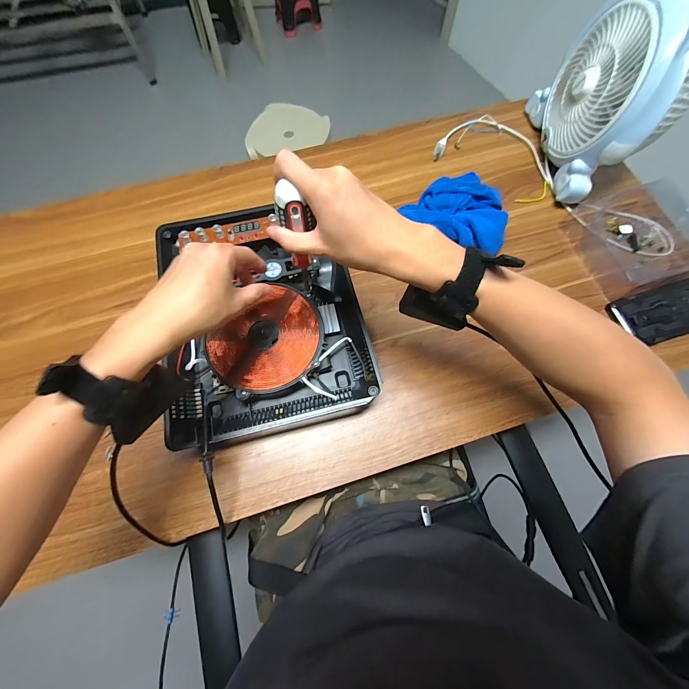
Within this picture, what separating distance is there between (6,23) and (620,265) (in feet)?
9.417

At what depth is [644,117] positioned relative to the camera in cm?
44.1

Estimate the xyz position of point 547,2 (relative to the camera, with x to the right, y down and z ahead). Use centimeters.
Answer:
(89.6, -150.8, 140.0)

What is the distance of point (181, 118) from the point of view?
1.977 metres

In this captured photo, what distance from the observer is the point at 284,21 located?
1979mm

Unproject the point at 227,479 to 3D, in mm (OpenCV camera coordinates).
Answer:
(-155, 177, 418)

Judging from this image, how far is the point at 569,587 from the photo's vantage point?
0.458 meters

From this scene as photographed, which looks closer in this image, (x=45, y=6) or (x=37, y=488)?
(x=37, y=488)

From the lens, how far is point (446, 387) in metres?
0.459

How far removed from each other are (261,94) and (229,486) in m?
2.647

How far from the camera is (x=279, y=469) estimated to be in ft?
1.386

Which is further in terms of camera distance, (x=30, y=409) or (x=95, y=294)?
(x=95, y=294)

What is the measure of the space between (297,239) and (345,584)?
1.343ft

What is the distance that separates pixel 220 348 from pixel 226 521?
0.219 metres

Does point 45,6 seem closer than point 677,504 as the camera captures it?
No

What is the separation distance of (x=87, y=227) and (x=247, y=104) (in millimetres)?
2156

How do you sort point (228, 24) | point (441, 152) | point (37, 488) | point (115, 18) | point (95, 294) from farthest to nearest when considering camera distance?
point (228, 24)
point (115, 18)
point (441, 152)
point (95, 294)
point (37, 488)

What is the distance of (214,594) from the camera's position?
456mm

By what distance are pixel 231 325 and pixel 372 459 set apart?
0.262m

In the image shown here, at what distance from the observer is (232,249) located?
30.5 centimetres

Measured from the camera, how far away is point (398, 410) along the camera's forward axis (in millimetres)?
448

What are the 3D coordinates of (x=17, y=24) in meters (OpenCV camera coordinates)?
(-1.675, -1.636, 1.627)

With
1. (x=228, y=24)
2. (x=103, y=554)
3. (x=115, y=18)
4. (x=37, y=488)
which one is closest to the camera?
(x=37, y=488)
